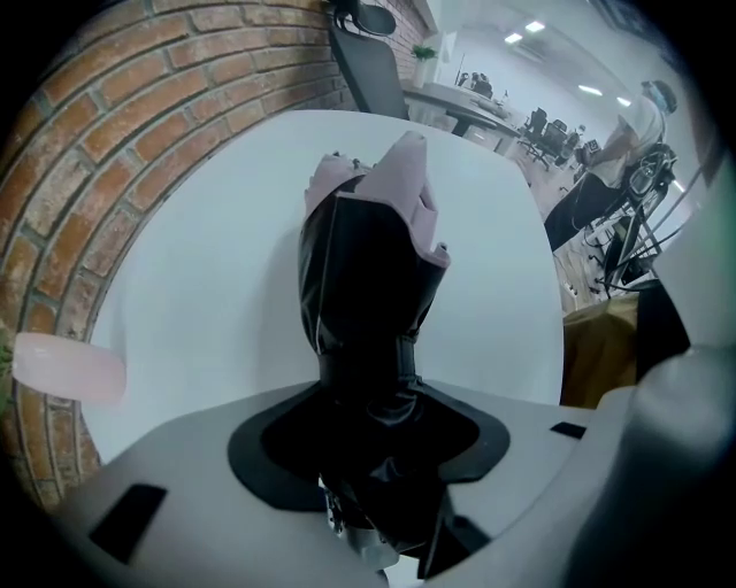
Input: Tell me the distance from the camera to pixel (481, 267). Use a full sentence.
Output: Pixel (481, 267) lies at roughly 16.1 cm from the camera.
Input: Tell me the distance from the camera to pixel (280, 203). Use a full sentence.
Output: Pixel (280, 203) lies at roughly 17.3 cm from the camera.
Input: Tell me the distance from the camera to pixel (215, 241). Use a full sentence.
Output: Pixel (215, 241) lies at roughly 15.2 cm from the camera.
Input: Tell me the distance from the camera to pixel (522, 291). Use a full sentence.
Output: Pixel (522, 291) lies at roughly 15.7 cm from the camera.
Input: Tell me the distance from the camera to pixel (498, 268). Use a full sentence.
Output: Pixel (498, 268) lies at roughly 16.3 cm from the camera.
Input: Tell me the distance from the camera to pixel (462, 155). Use a full sentence.
Output: Pixel (462, 155) lies at roughly 24.1 cm from the camera.
Input: Checking: how far is pixel (506, 257) from my camera right now? Use a full sentence.
Output: Measured from the camera, pixel (506, 257) is 16.9 cm away.
Input: What's the distance between pixel (522, 291) and pixel (215, 241)? Use a full sentence.
Output: In the real scene, pixel (522, 291) and pixel (215, 241) are separated by 34.8 cm, point to point.
